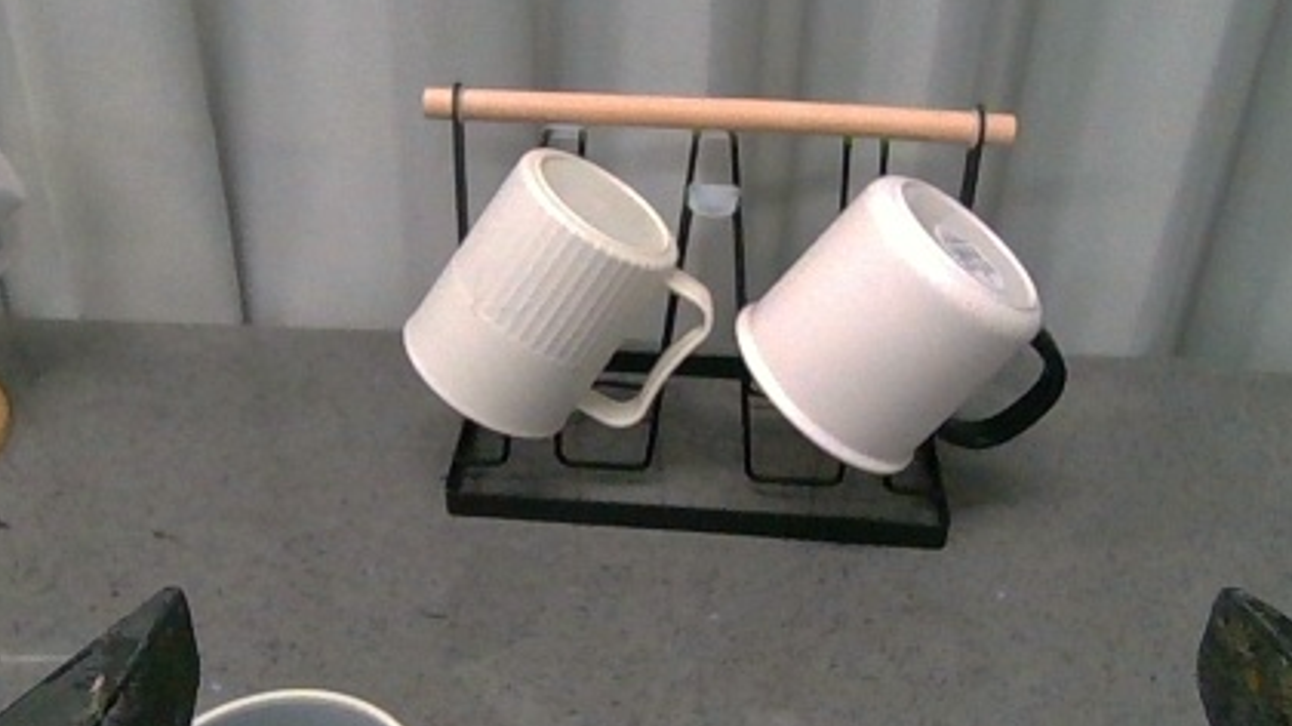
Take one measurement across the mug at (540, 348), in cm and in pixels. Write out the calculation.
Actual size: about 11.4 cm
Edge pixels: (485, 427), (644, 204)
Apparent size = sqrt((644 - 485)^2 + (427 - 204)^2) = 274 px
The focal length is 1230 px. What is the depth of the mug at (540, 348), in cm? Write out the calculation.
Depth = focal length * actual size / apparent size = 1230 * 11.4 / 274 = 51.2 cm
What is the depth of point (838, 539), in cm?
54.2
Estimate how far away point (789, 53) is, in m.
0.65
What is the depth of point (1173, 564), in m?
0.53
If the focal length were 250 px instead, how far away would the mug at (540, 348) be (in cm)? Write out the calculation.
Depth = focal length * actual size / apparent size = 250 * 11.4 / 274 = 10.4 cm
